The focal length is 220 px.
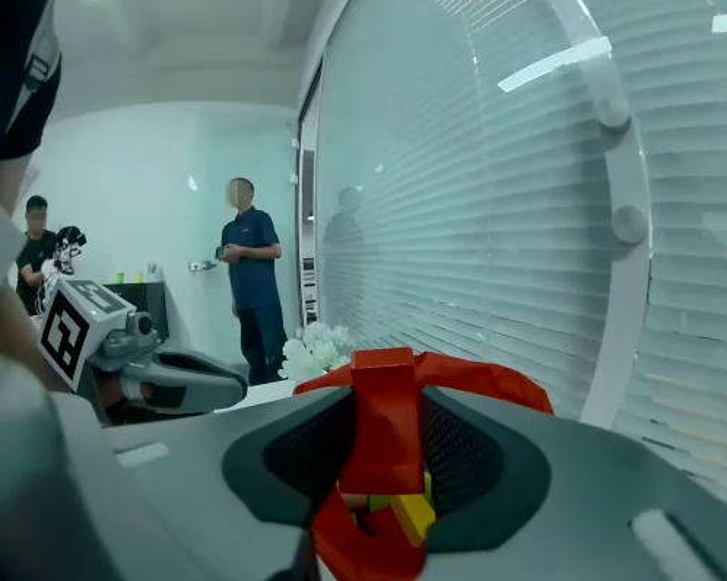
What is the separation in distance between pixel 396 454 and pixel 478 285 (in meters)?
0.24

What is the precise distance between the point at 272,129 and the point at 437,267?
6.982ft

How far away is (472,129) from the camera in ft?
0.80

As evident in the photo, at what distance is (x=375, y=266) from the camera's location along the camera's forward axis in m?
0.54

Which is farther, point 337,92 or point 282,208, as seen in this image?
point 282,208

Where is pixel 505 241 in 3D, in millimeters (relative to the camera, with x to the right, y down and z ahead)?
(171, -59, 229)

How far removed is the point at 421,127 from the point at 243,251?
1.25 metres

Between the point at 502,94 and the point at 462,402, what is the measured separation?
0.34 metres

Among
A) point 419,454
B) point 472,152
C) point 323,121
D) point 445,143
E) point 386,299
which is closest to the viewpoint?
point 419,454

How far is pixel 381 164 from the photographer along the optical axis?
476 mm

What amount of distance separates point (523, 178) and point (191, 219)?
212.1cm

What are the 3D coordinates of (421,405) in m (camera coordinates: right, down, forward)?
(0.027, 0.057, 0.099)

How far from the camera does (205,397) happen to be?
0.15 metres

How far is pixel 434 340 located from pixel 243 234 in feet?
4.48

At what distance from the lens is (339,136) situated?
0.72 metres

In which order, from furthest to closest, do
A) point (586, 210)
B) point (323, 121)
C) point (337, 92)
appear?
point (323, 121)
point (337, 92)
point (586, 210)

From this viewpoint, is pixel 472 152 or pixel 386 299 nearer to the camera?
pixel 472 152

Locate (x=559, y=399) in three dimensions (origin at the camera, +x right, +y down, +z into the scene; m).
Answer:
(0.213, 0.125, 0.175)

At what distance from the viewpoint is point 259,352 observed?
1501 millimetres

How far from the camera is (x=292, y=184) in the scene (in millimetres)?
1811

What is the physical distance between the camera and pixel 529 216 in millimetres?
197

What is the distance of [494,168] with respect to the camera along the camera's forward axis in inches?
8.94

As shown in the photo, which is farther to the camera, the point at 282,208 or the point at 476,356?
the point at 282,208
